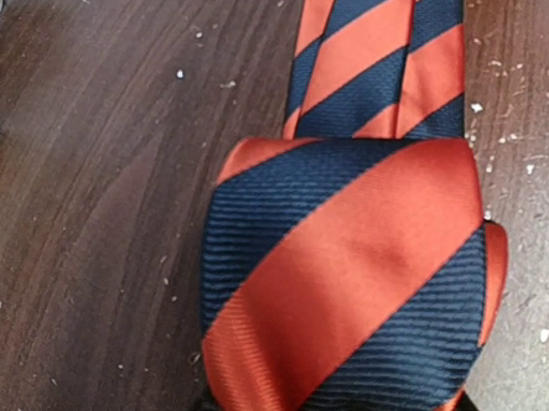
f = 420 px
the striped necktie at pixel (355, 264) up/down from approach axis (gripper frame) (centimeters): up: 4.2
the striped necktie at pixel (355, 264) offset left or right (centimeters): right: 0.3
